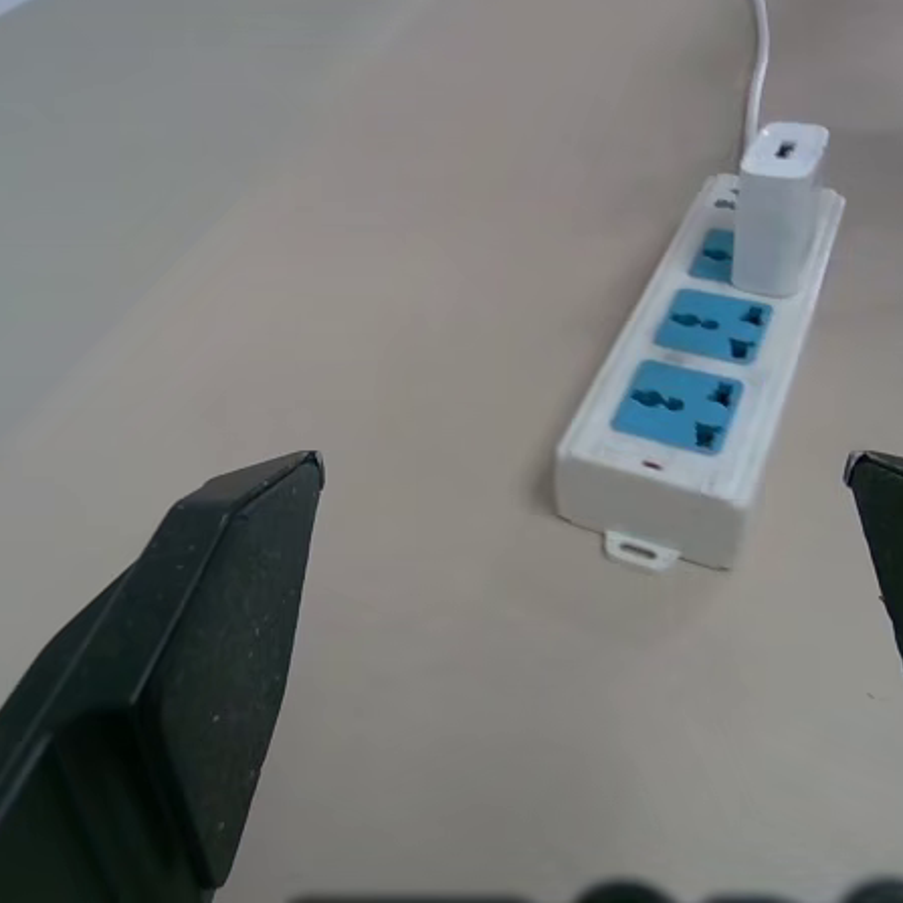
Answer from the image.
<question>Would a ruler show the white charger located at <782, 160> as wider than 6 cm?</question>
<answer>No</answer>
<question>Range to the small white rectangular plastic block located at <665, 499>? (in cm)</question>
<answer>Approximately 22.5 cm</answer>
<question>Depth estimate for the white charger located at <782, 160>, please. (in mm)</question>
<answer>Approximately 259 mm</answer>
